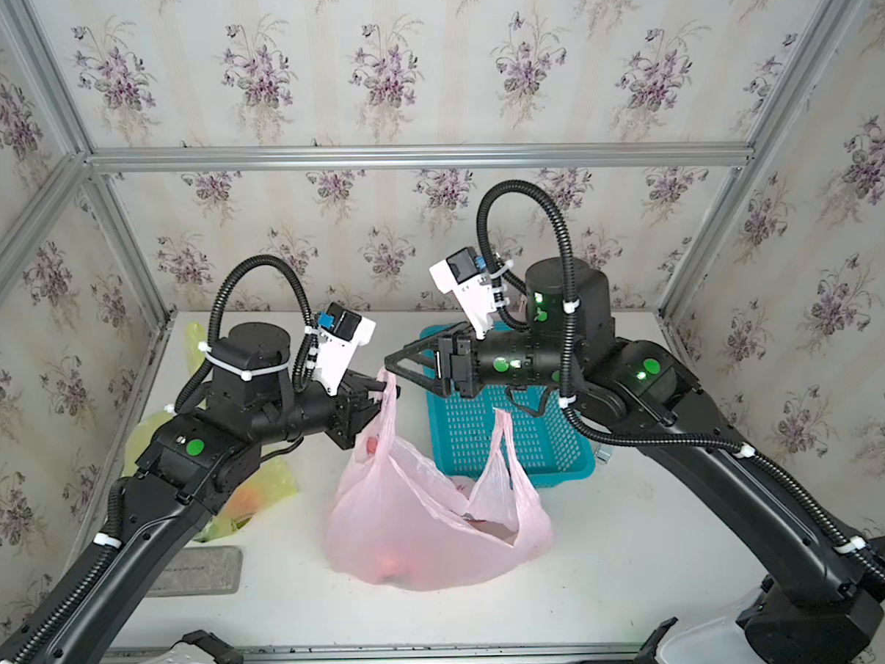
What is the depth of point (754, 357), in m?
1.006
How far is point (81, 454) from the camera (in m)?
0.962
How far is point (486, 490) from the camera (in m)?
0.674
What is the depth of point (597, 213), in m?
1.088
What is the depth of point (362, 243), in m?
1.134
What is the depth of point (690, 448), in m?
0.439
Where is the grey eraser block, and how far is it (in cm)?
(189, 571), 82.0 cm
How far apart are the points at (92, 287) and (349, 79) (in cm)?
60.1
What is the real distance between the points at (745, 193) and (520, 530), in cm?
82.6
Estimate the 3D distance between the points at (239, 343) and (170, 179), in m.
0.685
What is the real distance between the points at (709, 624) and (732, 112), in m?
0.843
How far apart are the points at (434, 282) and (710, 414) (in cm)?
27.7
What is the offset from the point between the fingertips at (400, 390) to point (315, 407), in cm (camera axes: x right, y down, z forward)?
-8.8, 1.3, -9.1
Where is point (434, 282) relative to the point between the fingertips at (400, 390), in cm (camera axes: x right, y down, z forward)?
3.5, -11.6, -9.8
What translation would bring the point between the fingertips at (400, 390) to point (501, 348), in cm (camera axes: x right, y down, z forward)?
10.1, -4.7, -11.3
